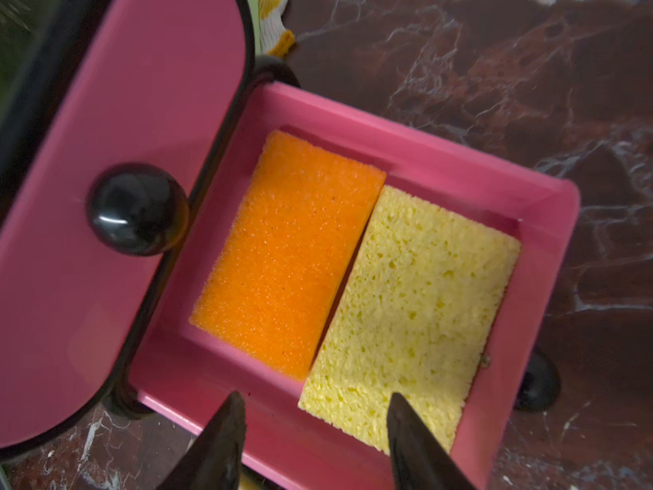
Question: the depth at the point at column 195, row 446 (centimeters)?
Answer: About 7 cm

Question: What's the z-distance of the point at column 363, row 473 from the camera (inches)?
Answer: About 6 in

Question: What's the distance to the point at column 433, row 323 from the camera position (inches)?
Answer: About 6 in

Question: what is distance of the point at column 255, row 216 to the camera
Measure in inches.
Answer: About 6 in

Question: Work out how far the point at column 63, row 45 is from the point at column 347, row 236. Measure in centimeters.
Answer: About 13 cm

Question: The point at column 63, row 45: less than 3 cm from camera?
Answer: No

